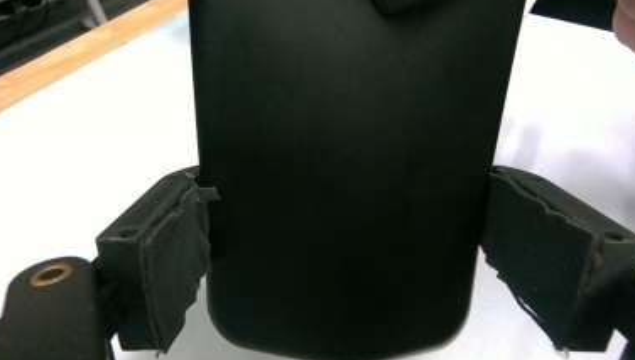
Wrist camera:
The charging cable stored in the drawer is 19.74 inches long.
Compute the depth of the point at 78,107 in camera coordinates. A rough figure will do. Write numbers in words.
thirty-one centimetres

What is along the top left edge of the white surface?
It is a pale wooden strip that looks like a rail or table edging.

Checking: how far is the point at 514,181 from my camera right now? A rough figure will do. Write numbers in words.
nine centimetres

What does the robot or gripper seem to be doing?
Gripping or picking something up

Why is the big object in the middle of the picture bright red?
It isn't red; it's black.

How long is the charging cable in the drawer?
19.74 inches

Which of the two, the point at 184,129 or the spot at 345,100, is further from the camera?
the point at 184,129

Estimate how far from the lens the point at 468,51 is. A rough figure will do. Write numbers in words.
eight centimetres

